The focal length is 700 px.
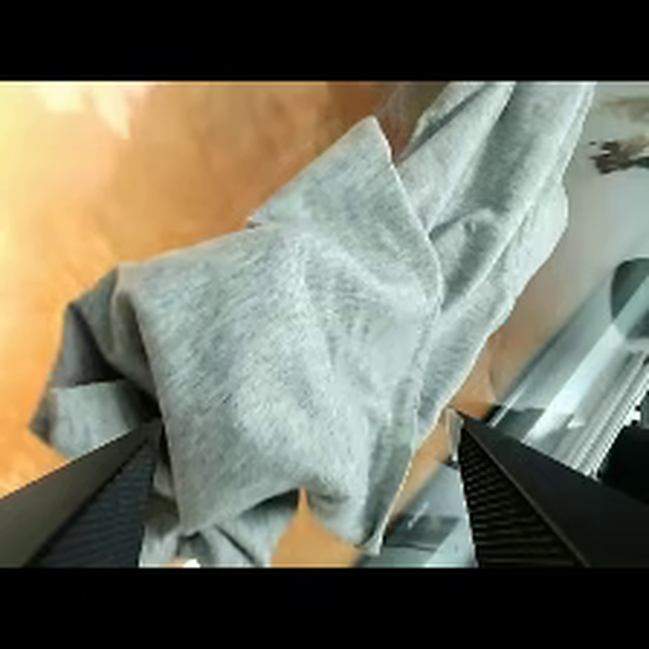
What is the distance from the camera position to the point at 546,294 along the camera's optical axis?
2.012ft

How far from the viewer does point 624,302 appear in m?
0.750

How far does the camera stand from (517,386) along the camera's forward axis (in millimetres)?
585

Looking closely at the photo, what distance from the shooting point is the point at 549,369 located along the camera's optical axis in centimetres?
62.9

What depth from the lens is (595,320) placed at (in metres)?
0.703

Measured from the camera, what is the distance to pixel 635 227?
0.769 m

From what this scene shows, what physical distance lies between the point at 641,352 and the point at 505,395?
35.3cm

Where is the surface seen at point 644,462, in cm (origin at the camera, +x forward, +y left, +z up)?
(67.5, -33.2, -12.3)

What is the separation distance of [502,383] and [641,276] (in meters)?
0.337

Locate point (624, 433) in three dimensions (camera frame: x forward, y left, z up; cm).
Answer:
(71.2, -32.9, -10.0)

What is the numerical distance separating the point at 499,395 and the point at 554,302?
0.379 ft

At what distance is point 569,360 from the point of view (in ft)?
2.150

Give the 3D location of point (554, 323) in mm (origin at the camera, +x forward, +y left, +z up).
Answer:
(632, -229, 11)

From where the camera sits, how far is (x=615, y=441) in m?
0.704

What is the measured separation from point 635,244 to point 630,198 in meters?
0.058

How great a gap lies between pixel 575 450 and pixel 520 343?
168 millimetres

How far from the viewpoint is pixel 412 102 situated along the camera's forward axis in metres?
0.411

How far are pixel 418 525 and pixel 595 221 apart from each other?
37.2 cm
